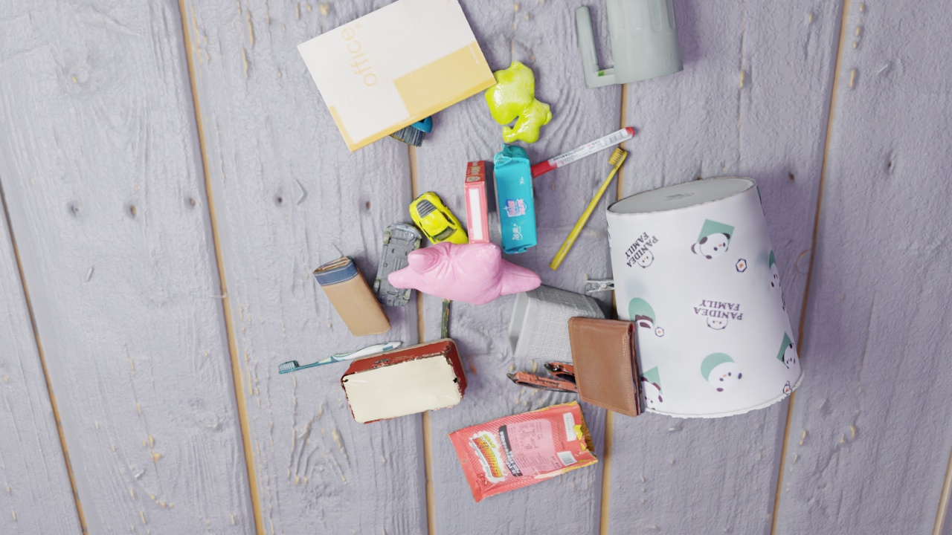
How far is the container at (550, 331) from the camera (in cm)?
95.6
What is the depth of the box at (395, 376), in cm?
97.9
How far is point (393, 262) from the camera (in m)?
0.94
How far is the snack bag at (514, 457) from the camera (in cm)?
103.7
